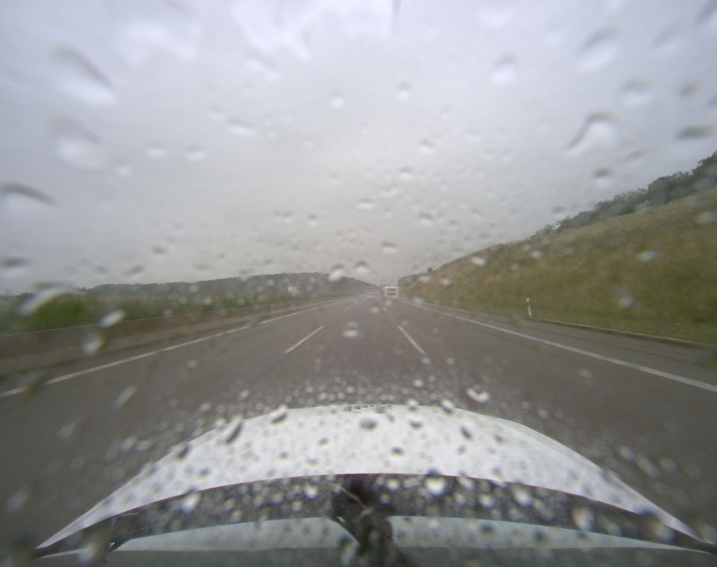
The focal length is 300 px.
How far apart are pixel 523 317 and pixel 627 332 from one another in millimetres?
6789

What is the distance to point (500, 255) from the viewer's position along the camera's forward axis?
4722cm

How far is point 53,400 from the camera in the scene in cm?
458

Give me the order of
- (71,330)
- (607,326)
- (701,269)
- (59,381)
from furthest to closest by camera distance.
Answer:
(701,269) > (607,326) > (71,330) > (59,381)

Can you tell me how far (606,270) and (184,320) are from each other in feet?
75.7

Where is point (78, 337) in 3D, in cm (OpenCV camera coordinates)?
(-699, 133, 760)

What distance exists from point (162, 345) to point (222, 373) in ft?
17.0

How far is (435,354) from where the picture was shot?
7.20 meters

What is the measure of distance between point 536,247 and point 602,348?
104ft

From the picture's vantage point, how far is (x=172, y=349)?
350 inches

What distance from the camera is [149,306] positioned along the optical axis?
1085 cm

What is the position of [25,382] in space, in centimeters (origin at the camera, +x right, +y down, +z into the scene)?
(-614, 180, 562)

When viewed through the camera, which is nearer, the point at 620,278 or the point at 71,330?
the point at 71,330

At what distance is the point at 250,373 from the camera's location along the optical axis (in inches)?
229

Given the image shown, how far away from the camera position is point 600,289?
54.2 ft

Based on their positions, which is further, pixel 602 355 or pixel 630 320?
pixel 630 320

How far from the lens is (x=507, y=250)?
4625cm

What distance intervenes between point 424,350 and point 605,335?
6.44 m

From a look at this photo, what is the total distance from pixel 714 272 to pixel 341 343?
1505 cm

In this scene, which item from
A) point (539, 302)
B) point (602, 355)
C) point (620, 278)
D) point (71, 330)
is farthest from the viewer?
point (539, 302)

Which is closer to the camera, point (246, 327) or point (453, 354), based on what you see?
point (453, 354)

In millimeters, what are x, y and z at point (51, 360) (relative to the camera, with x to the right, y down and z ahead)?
(-6798, 1679, 6738)

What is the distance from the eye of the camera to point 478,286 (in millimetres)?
37763
